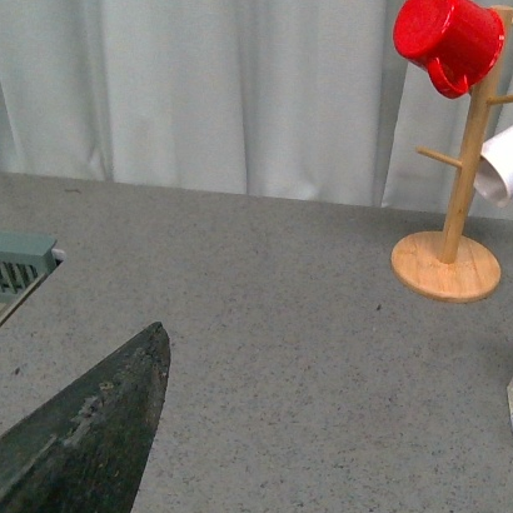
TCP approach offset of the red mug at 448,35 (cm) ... 35
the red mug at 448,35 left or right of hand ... right
